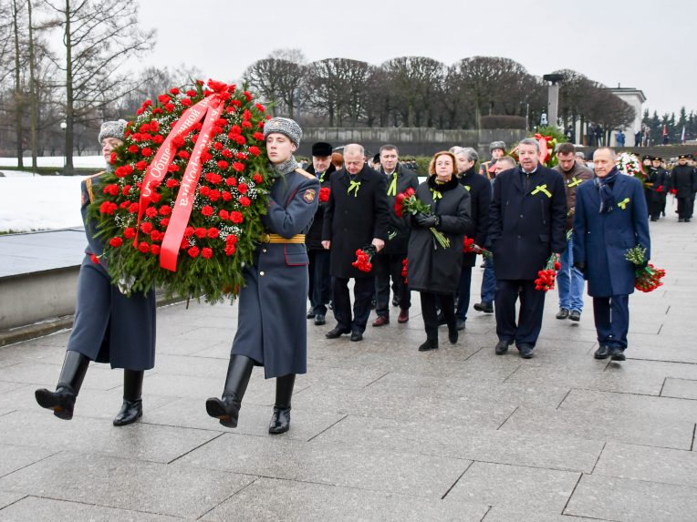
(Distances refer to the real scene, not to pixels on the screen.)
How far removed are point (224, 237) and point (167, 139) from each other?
0.67m

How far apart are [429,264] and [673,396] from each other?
2550 millimetres

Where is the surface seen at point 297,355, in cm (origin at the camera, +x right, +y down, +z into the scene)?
(-31, 59, 545)

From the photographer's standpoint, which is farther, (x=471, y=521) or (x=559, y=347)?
(x=559, y=347)

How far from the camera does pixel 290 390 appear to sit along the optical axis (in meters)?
5.53

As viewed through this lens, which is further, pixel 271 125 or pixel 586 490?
pixel 271 125

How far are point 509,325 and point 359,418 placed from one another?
8.69 feet

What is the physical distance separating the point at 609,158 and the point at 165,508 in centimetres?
512

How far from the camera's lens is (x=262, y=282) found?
523cm

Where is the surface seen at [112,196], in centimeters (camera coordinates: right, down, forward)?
(-137, -38, 511)

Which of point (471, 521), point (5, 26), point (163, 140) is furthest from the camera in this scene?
point (5, 26)

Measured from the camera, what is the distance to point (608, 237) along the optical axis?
760 centimetres

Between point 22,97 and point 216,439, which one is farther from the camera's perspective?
point 22,97

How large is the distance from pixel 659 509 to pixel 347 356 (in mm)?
3982

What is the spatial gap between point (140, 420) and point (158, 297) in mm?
5061

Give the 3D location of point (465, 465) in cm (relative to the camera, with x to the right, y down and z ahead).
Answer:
(64, 113, 480)

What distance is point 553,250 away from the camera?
7.78 m

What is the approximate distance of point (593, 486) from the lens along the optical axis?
4.45m

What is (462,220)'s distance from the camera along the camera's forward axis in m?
8.02

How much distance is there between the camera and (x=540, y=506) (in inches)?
165

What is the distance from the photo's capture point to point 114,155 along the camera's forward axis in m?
5.19

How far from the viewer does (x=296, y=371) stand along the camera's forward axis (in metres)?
5.45

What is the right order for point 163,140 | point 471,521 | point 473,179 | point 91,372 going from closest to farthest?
point 471,521, point 163,140, point 91,372, point 473,179
